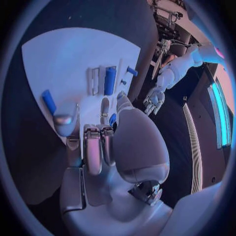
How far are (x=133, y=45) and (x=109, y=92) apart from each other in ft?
0.633

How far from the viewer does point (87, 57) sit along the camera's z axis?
104mm

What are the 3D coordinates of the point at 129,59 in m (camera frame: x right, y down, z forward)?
(0.049, -0.185, 0.221)

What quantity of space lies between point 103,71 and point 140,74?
1.322 feet

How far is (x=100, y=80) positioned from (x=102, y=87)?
21mm

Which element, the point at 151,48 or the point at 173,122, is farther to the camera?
the point at 173,122

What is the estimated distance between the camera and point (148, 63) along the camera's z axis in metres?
0.471

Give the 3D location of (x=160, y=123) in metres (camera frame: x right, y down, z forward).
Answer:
(0.814, 0.084, 1.085)

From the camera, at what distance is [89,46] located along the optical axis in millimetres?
94

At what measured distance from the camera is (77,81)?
115 millimetres

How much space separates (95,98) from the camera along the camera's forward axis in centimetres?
18.6

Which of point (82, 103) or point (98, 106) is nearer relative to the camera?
point (82, 103)

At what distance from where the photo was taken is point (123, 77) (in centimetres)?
25.0

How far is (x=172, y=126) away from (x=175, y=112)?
688 mm

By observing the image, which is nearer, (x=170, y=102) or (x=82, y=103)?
(x=82, y=103)

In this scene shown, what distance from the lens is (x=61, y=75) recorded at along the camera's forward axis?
81mm

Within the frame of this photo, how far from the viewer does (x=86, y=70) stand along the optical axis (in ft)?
0.389
